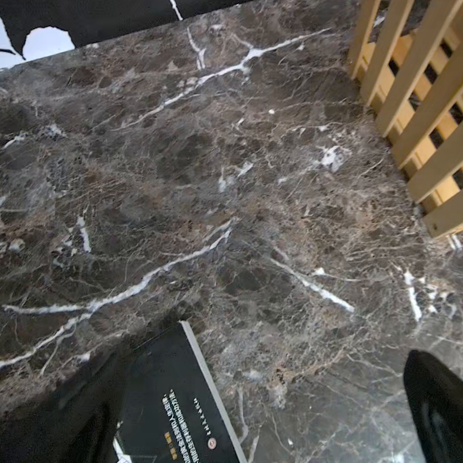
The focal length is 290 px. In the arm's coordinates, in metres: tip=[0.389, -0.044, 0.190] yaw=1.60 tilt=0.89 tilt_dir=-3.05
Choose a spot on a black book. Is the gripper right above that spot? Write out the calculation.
Black book: at (175, 430)
Spot straight below the gripper: (276, 347)
Error right in the image ≈ -0.078 m
Error up in the image ≈ -0.053 m
Image right, in the arm's axes = (cos(yaw), sin(yaw)) = (cos(1.60), sin(1.60)) = (-0.029, 1.000)
Image up, in the arm's axes = (-sin(yaw), cos(yaw)) = (-1.000, -0.029)
Move = error right × image right + error up × image up = -0.078 × (-0.029, 1.000) + (-0.053) × (-1.000, -0.029) = (0.055, -0.076) m
Goal = tip + move = (0.389, -0.044) + (0.055, -0.076) = (0.444, -0.120) m
Distance to move = √(0.055² + (-0.076)²) = 0.094 m
Lined up (within 0.02 m)? 0.094 ≥ 0.02, so no
